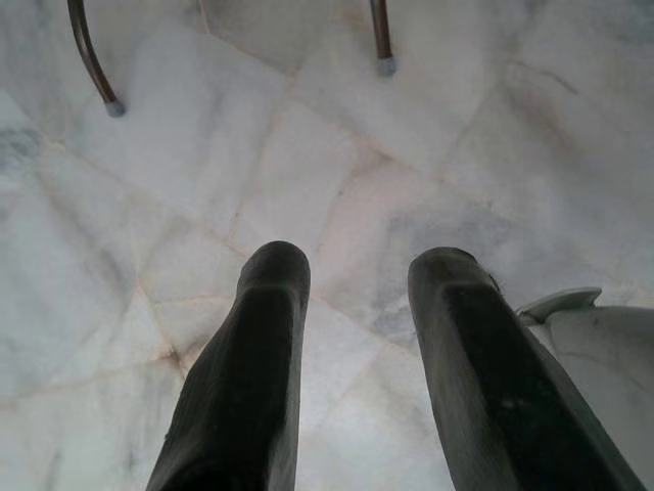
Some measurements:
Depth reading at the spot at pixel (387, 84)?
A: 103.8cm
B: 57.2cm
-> B: 57.2cm
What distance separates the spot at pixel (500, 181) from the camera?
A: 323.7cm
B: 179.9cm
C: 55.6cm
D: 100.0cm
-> C: 55.6cm
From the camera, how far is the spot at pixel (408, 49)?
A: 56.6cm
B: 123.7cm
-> A: 56.6cm
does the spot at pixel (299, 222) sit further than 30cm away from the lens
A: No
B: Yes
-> B: Yes
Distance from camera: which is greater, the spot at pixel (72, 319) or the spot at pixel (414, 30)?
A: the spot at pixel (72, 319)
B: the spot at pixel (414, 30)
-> A: the spot at pixel (72, 319)
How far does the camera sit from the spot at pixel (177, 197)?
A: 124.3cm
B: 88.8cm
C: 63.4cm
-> C: 63.4cm
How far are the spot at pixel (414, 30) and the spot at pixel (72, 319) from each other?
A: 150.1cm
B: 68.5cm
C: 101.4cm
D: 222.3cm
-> B: 68.5cm
